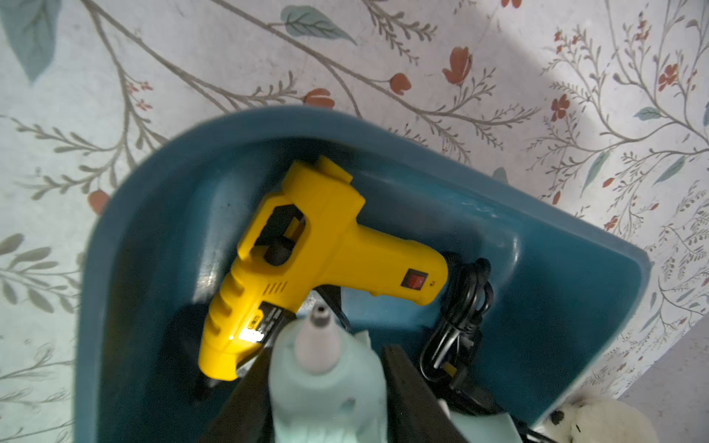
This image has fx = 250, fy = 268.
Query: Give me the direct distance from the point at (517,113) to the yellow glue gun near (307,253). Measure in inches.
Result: 5.6 inches
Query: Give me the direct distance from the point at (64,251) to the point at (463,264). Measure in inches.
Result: 8.3 inches
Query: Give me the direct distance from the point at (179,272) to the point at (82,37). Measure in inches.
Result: 3.6 inches
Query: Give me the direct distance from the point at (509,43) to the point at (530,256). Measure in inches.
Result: 5.1 inches
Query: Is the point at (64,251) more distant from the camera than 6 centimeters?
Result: yes
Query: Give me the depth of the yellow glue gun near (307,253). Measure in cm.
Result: 9.6 centimeters
